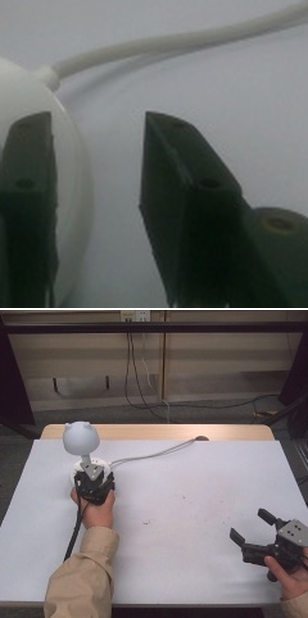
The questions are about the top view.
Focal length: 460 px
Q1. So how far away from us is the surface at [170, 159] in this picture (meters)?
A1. 0.087

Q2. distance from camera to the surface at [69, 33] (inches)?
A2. 8.4

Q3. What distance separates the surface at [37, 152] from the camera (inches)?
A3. 3.3

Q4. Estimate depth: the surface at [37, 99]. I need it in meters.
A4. 0.141

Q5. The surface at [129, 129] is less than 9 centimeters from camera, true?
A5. no

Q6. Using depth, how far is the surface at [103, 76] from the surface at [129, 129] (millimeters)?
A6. 33

